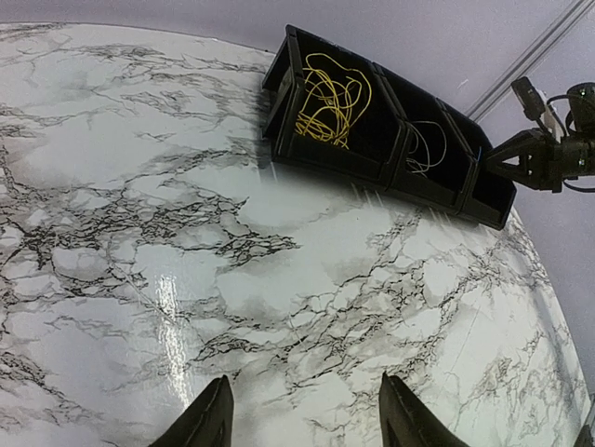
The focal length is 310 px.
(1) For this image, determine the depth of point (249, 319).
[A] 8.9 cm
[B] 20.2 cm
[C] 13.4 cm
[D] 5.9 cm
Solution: B
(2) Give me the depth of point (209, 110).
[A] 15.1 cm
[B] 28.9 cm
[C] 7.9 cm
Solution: B
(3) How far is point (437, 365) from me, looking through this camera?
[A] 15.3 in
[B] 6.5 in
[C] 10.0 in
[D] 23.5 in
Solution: C
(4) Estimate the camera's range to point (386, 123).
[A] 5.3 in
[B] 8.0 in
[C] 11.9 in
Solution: C
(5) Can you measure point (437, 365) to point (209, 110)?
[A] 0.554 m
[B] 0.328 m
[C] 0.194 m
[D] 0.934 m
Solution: B
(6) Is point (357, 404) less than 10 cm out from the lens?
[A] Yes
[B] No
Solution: B
